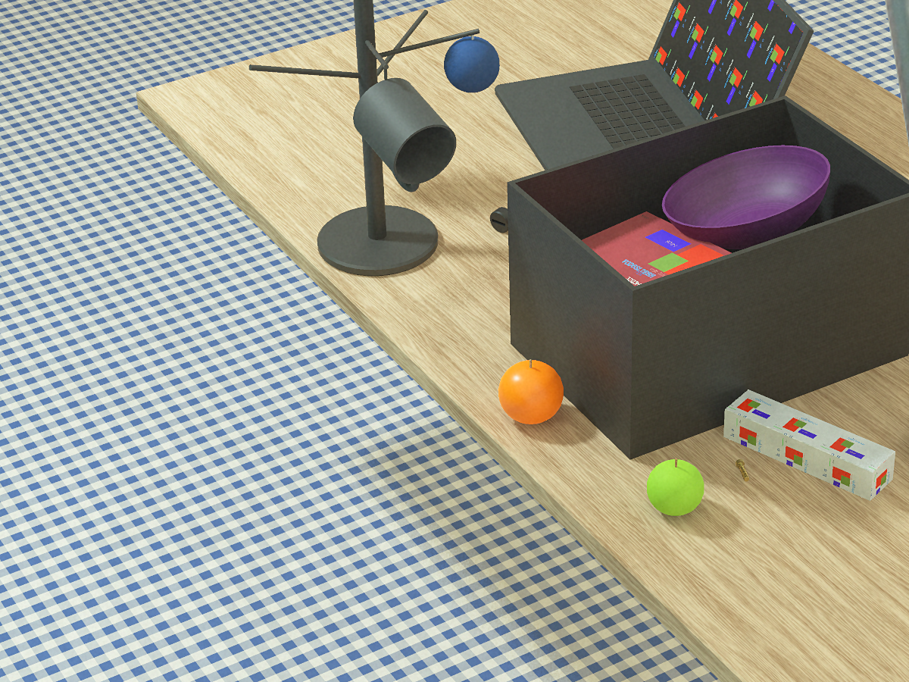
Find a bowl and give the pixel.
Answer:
[748,195]

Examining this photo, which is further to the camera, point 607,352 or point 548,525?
point 548,525

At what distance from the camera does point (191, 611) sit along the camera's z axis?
3.447m

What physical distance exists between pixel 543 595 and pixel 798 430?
44.02 inches

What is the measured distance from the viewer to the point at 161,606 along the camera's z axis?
11.351 feet

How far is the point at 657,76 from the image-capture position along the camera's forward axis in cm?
313.2

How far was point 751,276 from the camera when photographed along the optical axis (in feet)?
7.819

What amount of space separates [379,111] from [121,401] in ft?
5.004

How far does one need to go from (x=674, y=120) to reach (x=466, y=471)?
0.906 metres

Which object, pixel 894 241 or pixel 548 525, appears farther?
pixel 548 525

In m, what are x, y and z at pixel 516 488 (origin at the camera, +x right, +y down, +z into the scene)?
(0.103, 0.242, 3.674)

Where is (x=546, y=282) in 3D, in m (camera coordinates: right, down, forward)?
(0.102, -0.065, 2.483)

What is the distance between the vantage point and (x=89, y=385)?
3.954 m

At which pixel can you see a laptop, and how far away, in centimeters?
(666, 86), 310.5 centimeters

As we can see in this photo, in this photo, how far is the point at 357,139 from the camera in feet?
9.960

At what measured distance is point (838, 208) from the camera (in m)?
2.602

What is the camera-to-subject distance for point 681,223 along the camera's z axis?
97.53 inches

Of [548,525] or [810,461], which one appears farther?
[548,525]

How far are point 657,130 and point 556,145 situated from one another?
14.0 cm
